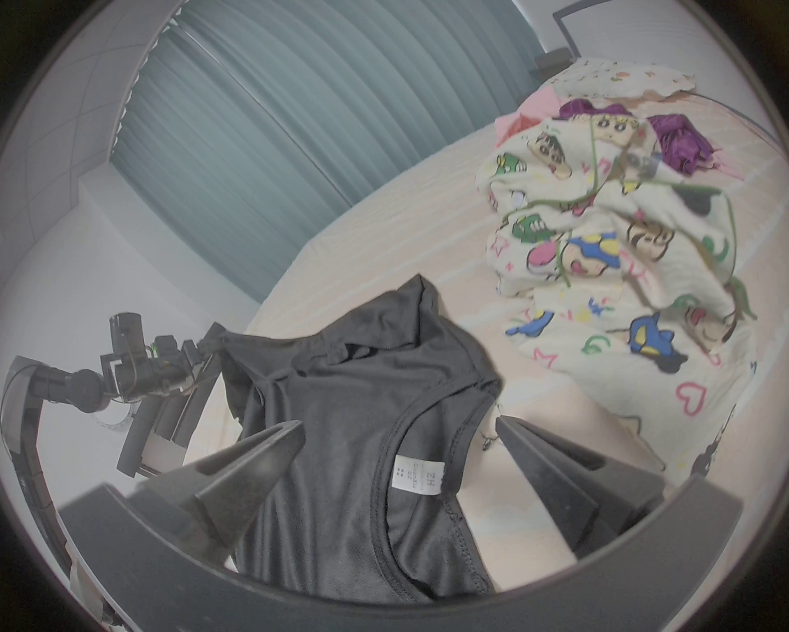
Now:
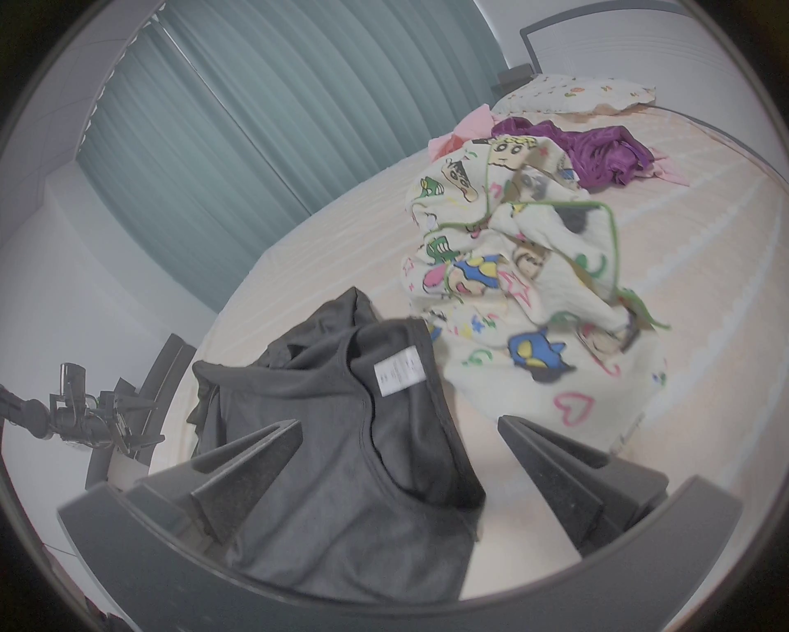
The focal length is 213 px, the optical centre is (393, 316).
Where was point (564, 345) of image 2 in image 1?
[672, 332]
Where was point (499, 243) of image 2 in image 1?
[606, 222]
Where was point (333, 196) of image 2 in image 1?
[375, 186]
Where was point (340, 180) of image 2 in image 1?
[380, 170]
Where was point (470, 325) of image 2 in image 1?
[587, 308]
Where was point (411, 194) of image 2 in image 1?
[484, 173]
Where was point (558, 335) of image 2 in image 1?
[665, 323]
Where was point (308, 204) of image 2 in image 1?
[349, 196]
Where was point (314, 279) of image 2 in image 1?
[370, 264]
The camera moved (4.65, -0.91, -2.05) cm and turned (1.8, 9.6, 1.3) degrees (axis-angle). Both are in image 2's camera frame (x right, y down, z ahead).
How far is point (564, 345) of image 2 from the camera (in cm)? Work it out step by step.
In image 1: (672, 332)
Lens distortion: too large to triangulate
Depth by eye ~ 11.6 cm
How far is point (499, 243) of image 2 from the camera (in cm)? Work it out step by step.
In image 1: (606, 222)
Lens distortion: too large to triangulate
Depth by eye ~ 13.8 cm
